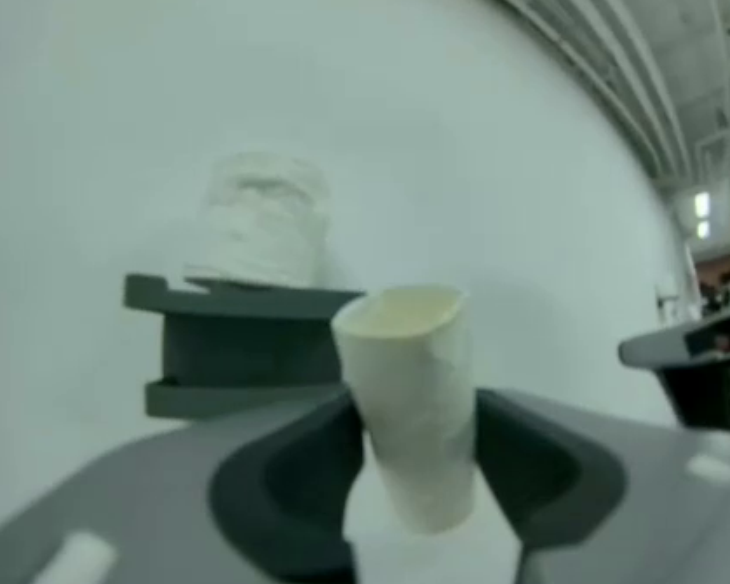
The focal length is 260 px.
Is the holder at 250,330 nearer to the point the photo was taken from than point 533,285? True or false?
True.

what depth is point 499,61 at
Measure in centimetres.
51.3

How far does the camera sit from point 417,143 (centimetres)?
35.7

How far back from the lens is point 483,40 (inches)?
20.2

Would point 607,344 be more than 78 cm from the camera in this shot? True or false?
False.

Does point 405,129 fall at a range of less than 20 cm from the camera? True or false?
False.

